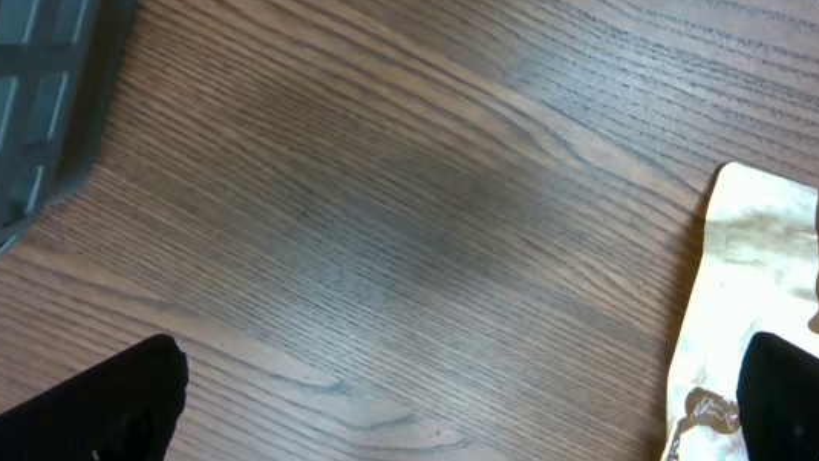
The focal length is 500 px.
Measured against the claw, the beige snack pouch lies right.
The camera sees the beige snack pouch at a depth of 0.220 meters.
